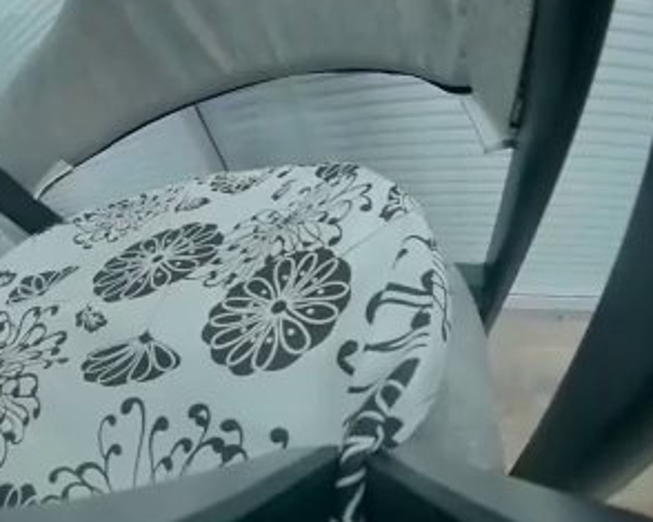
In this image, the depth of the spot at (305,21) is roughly 25.7 cm.
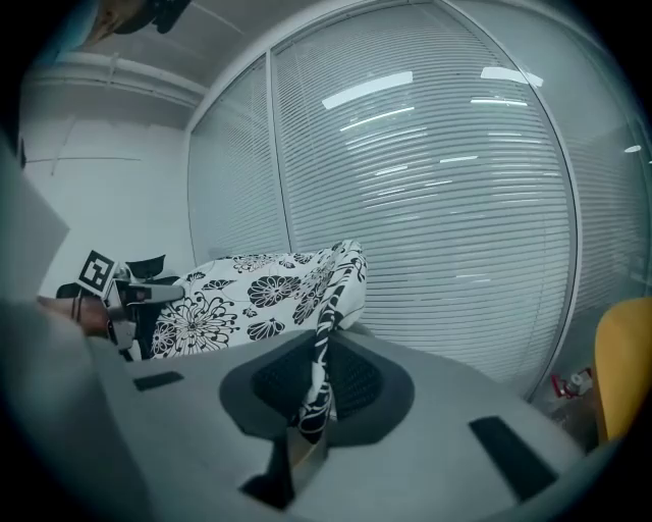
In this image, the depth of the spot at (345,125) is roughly 35.1 cm.
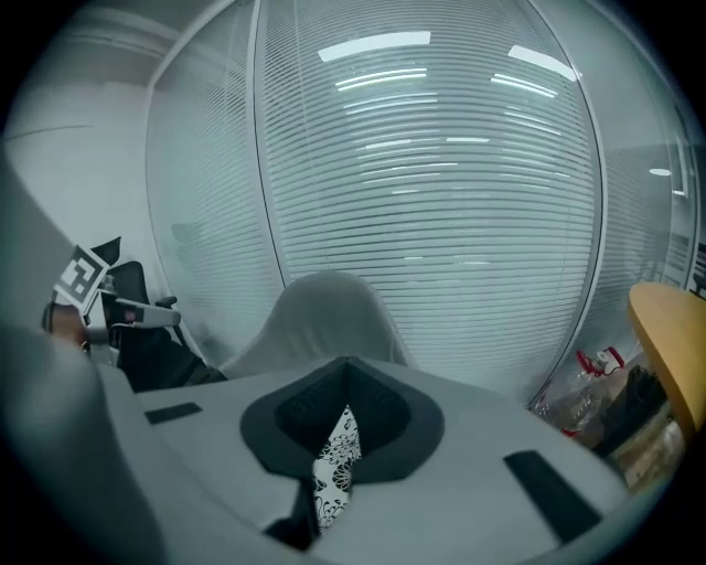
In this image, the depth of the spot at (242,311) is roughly 69.2 cm.
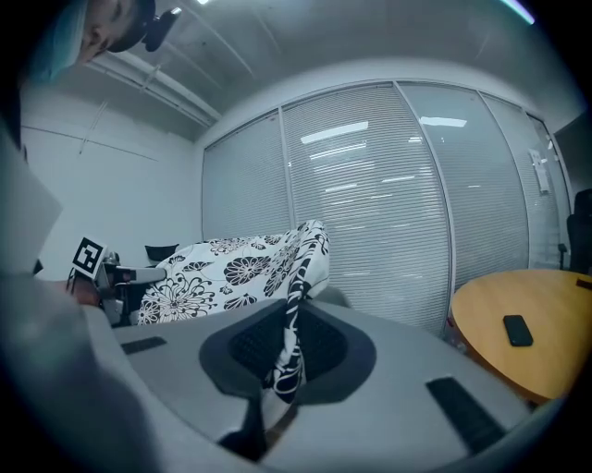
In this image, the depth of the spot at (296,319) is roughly 8.9 cm.
